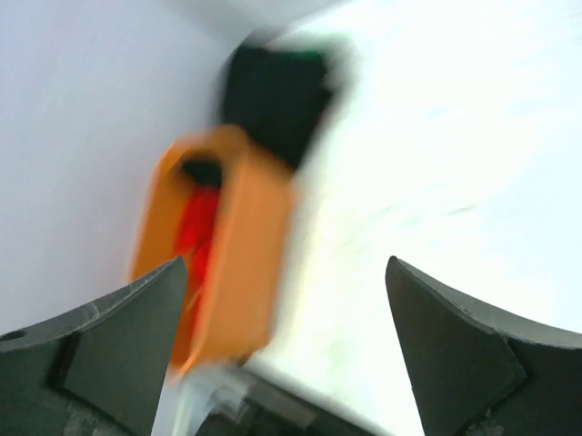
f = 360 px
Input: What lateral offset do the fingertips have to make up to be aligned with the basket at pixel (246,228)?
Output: left: 61mm
